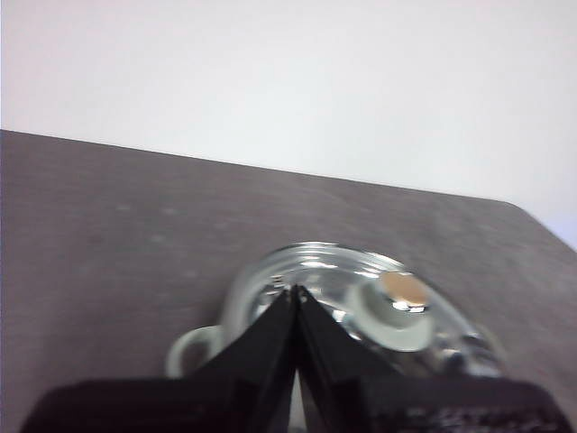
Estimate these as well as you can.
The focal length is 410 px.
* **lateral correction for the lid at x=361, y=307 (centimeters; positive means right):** 4.9
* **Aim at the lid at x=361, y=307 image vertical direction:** down
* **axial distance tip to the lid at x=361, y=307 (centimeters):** 14.9
